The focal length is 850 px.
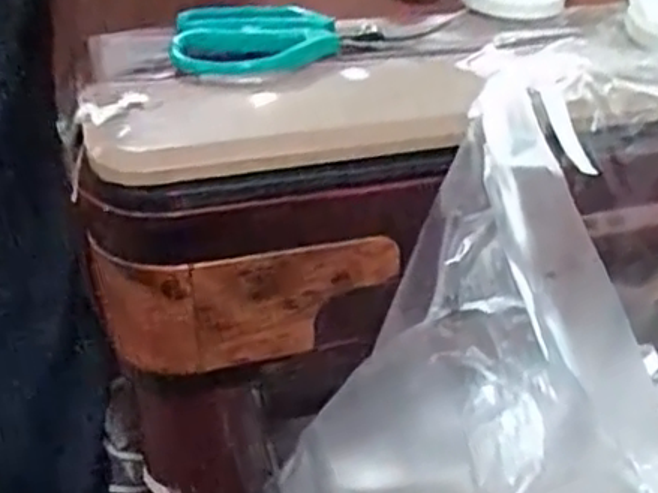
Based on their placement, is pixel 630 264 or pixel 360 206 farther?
pixel 630 264

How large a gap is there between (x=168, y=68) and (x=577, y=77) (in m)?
0.20

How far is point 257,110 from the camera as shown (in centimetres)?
40.9

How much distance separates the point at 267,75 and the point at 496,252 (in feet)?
0.47

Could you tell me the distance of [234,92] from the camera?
408 millimetres

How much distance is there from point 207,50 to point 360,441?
21.4cm

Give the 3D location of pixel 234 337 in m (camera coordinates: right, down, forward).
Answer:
(-0.046, 0.045, 0.412)

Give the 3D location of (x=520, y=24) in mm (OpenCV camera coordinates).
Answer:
(105, -121, 465)

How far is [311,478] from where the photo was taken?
0.46 metres

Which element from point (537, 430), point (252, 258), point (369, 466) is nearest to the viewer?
point (537, 430)

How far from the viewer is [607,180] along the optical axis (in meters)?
0.42

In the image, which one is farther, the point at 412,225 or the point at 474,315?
the point at 412,225

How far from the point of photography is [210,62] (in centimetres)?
41.9

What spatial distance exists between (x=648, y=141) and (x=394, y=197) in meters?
0.13

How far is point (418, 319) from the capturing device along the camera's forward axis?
35.5cm

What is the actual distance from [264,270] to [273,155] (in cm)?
5.5

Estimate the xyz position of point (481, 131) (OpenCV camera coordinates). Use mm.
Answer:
(70, -52, 386)

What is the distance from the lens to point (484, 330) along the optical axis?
1.131 ft

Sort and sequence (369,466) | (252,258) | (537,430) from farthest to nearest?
(369,466) → (252,258) → (537,430)

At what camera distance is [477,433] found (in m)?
0.33

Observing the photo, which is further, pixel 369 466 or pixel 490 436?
pixel 369 466

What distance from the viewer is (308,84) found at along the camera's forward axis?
0.43m

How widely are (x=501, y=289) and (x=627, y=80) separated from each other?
0.14 meters
